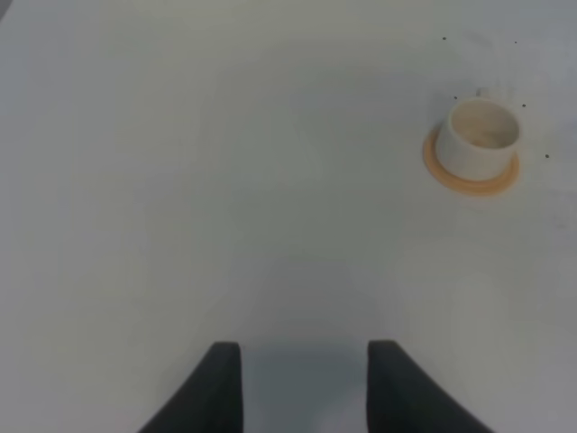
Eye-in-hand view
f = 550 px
Suppose the image is cut in two down the middle and only the left piece is saved. Is the white teacup in the saved piece?
A: yes B: no
B
To centre the orange round coaster near x=496, y=185 in a zoomed-in view, which direction should the image itself be dragged, right or left?
A: right B: left
B
